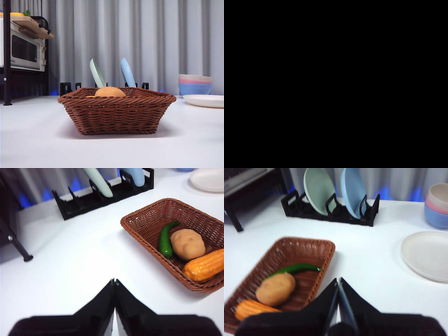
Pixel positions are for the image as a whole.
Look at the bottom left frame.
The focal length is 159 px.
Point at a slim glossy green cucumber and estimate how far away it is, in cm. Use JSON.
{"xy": [166, 241], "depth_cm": 39.5}
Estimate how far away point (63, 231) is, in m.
0.56
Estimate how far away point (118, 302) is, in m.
0.10
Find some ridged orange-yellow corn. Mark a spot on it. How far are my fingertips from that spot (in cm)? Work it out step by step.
Where the fingertips would meet: pixel (114, 284), depth ≈ 13.3 cm
Ridged orange-yellow corn: pixel (205, 266), depth ≈ 30.9 cm
Forward = object depth - fingertip depth = 30.9 - 13.3 = 17.6 cm
Right of the fingertips ≈ 17.5 cm
Down from the fingertips ≈ 0.1 cm
Straight-line distance = √(forward² + right² + down²) = √(17.6² + 17.5² + 0.1²) = 24.8 cm
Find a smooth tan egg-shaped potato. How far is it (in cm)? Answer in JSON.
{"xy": [187, 244], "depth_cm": 34.1}
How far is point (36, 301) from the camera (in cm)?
38.4
